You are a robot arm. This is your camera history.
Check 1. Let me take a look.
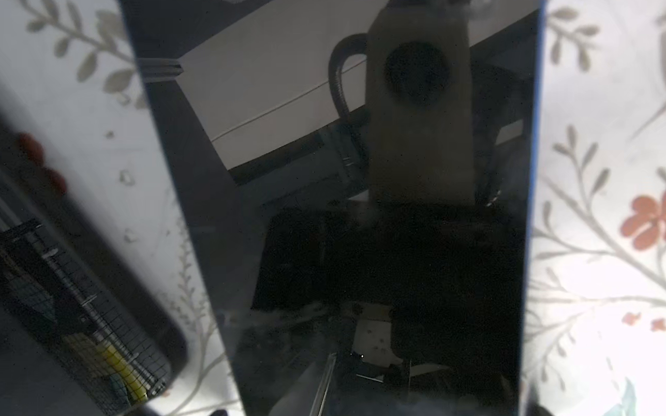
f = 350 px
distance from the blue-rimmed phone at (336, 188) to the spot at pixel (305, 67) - 23 mm
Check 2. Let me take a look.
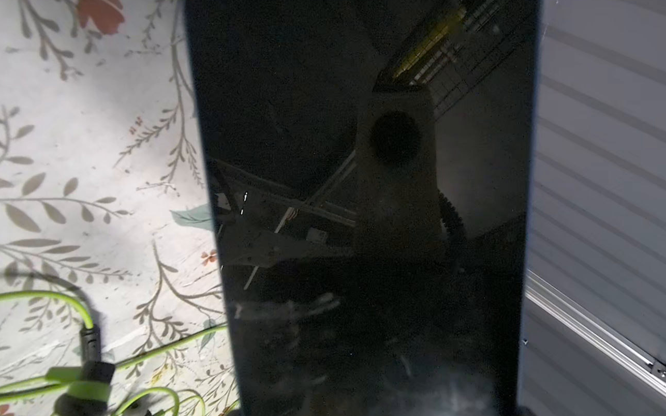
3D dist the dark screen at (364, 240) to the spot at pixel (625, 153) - 491 mm
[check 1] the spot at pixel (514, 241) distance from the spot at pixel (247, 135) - 62 mm
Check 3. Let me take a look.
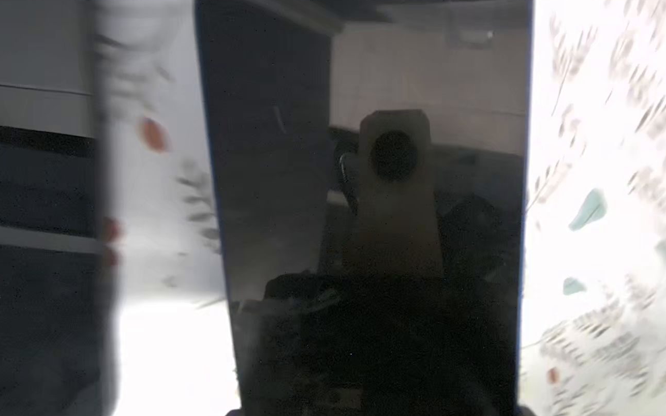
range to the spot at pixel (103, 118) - 117 mm
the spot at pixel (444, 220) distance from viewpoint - 70 mm
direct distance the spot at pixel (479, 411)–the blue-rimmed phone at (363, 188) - 55 mm
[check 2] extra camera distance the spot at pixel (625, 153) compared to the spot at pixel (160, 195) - 239 mm
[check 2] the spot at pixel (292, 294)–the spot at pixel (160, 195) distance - 106 mm
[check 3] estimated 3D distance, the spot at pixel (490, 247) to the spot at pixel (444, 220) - 11 mm
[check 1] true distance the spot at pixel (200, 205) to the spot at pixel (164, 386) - 53 mm
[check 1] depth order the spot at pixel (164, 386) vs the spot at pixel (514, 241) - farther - The spot at pixel (164, 386)
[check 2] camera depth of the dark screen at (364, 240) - 73 mm
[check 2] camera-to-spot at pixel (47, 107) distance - 118 mm
